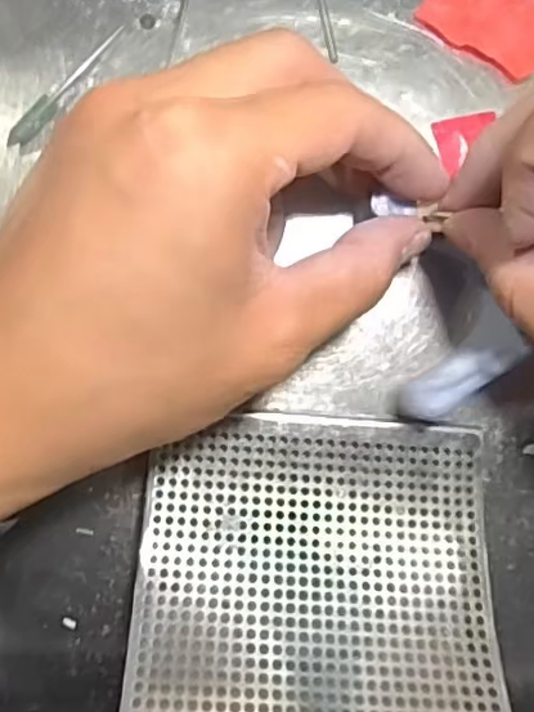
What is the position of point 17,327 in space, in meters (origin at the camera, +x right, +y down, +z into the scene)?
(-0.052, -0.006, 0.150)

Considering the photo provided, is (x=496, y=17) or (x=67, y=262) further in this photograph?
(x=496, y=17)

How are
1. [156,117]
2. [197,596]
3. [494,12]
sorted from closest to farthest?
[156,117] → [197,596] → [494,12]

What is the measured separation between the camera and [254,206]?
5.95 inches

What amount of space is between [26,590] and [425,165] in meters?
0.167

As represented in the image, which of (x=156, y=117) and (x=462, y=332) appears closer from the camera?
(x=156, y=117)

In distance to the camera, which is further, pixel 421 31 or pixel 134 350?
pixel 421 31

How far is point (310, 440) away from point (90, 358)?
0.291 ft

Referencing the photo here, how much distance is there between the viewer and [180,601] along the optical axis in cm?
20.3

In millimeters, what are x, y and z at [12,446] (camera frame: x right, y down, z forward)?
(-54, 19, 154)

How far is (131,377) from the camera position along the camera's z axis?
0.152 metres

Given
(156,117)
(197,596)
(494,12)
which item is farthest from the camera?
(494,12)

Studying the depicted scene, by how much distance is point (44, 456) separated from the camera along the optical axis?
0.158m

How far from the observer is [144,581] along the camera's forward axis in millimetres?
204

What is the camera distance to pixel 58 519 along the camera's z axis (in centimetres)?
21.9

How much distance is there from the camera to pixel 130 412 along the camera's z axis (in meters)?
0.157

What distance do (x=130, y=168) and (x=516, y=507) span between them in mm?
160

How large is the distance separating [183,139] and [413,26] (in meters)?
0.126

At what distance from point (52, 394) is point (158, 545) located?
73 millimetres

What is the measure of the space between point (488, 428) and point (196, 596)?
0.101 m

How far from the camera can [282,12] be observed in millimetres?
225

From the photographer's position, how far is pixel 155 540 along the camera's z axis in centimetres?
20.7

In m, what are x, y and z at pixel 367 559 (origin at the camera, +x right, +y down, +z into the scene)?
(0.028, 0.057, 0.213)
